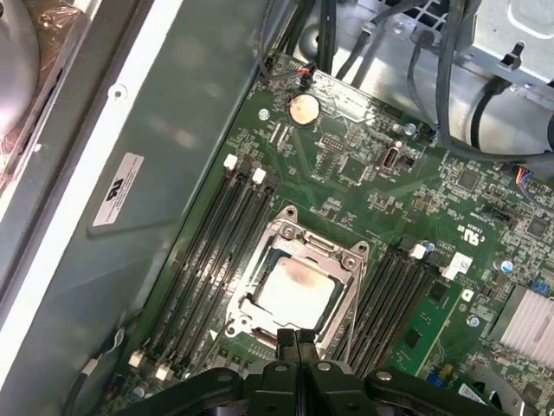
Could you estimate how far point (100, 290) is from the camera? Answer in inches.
About 6.5in from the camera.

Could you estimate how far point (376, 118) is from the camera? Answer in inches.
About 9.3in from the camera.

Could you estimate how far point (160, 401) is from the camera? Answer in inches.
About 3.5in from the camera.

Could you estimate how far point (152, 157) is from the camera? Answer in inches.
About 5.7in from the camera.

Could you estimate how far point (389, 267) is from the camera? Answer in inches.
About 9.2in from the camera.

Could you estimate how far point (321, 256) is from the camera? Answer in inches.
About 9.1in from the camera.

